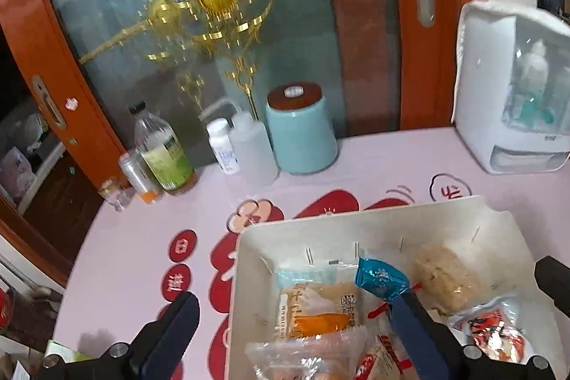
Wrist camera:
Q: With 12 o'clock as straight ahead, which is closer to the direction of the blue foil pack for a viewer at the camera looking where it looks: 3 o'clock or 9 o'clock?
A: 3 o'clock
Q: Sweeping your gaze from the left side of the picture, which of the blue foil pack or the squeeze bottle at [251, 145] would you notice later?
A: The blue foil pack
